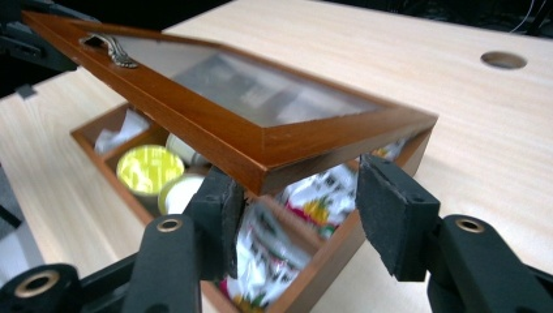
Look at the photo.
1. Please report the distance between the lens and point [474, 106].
30.8 centimetres
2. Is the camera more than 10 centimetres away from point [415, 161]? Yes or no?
yes
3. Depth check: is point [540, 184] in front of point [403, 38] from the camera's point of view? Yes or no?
yes
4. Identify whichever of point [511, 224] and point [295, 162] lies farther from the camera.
point [511, 224]
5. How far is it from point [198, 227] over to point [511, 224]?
24.2 centimetres
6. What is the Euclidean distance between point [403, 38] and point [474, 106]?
18.2 centimetres
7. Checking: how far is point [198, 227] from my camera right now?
7.1 centimetres
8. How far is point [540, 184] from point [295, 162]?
26.3 centimetres
